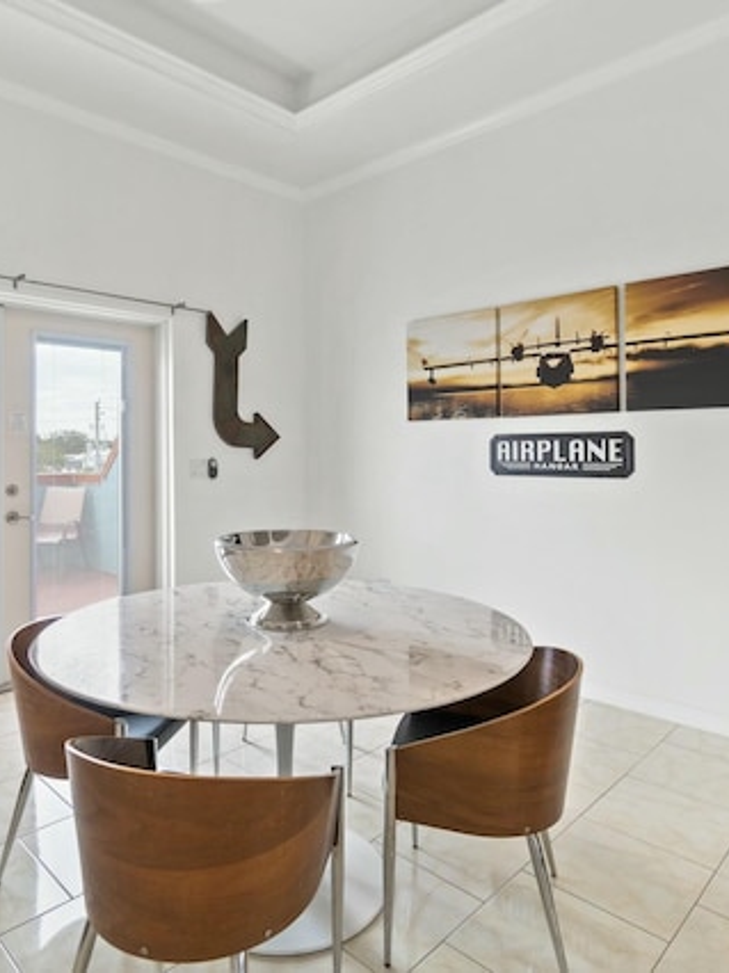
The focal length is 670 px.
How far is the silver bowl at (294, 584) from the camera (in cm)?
181.5
